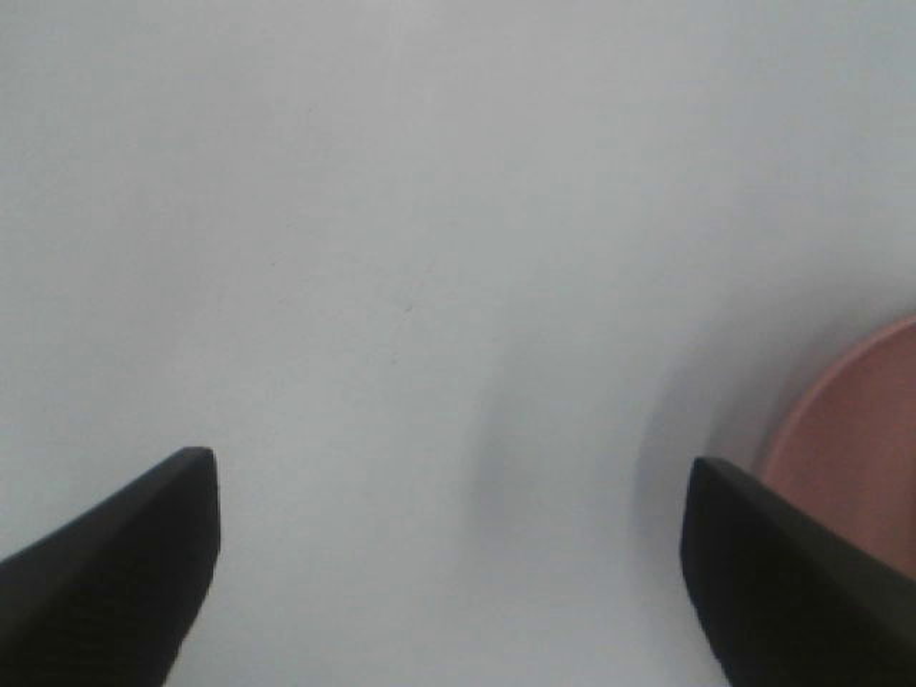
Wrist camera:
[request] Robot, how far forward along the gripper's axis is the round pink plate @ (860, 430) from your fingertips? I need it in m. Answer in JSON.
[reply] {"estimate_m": 0.13}
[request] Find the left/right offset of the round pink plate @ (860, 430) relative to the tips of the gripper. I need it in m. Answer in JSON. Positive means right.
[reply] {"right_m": 0.15}
